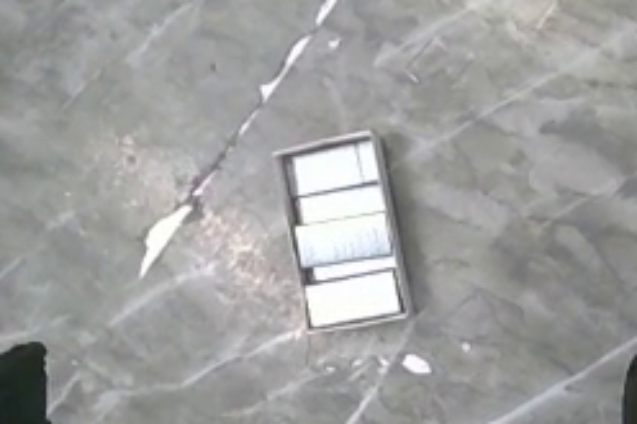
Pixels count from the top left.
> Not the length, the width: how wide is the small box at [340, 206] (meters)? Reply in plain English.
The small box at [340, 206] has a width of 0.030 meters.
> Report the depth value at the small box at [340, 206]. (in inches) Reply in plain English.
Along the camera's viewing axis, the small box at [340, 206] is 11.5 inches out.
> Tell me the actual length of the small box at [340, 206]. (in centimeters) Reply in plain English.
The estimated length of the small box at [340, 206] is 5.5 centimeters.
